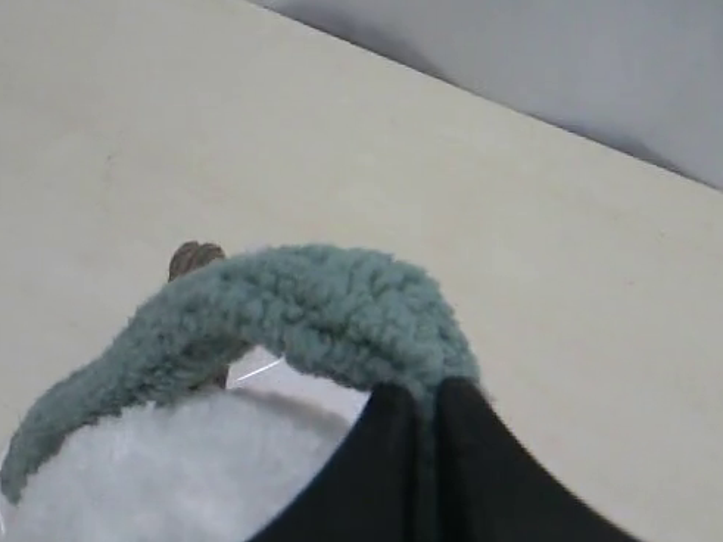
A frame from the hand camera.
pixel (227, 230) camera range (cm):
39.3
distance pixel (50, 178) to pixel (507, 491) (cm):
38.4
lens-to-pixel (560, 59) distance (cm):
40.1
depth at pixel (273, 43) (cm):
46.5
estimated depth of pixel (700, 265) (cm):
39.2
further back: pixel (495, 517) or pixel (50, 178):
pixel (50, 178)
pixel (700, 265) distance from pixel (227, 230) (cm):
25.8
